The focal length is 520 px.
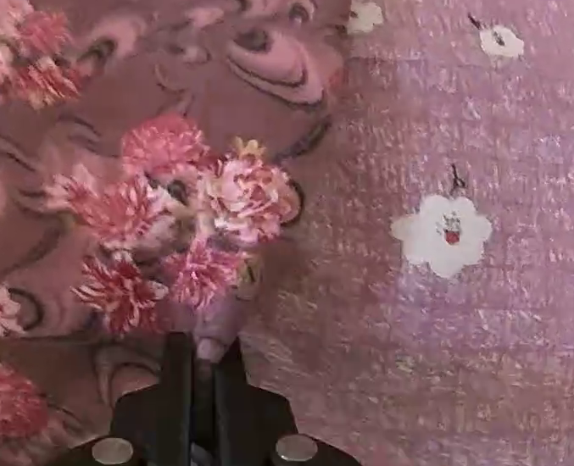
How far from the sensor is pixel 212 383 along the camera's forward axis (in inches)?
4.12

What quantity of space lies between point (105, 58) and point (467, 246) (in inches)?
4.72

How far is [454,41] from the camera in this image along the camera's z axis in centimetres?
16.1

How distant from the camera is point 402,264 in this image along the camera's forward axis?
13.6 centimetres

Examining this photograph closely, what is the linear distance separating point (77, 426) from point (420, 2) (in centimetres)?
17.1

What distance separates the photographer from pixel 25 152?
0.14 metres

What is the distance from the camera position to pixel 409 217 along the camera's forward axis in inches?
5.53

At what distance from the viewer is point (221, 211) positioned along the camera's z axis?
0.436 feet

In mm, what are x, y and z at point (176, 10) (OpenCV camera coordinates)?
(-33, -71, 153)

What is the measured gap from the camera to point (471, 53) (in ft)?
0.52

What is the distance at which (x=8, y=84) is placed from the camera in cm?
14.6

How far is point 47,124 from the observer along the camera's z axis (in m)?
0.14

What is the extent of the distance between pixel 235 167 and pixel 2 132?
0.242ft

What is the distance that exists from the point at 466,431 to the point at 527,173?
0.247 feet

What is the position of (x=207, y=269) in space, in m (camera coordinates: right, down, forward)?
(-0.020, 0.009, 0.128)

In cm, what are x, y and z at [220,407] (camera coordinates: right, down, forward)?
(-1.2, 3.3, 9.4)

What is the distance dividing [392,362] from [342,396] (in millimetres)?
15

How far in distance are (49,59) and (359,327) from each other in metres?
0.12
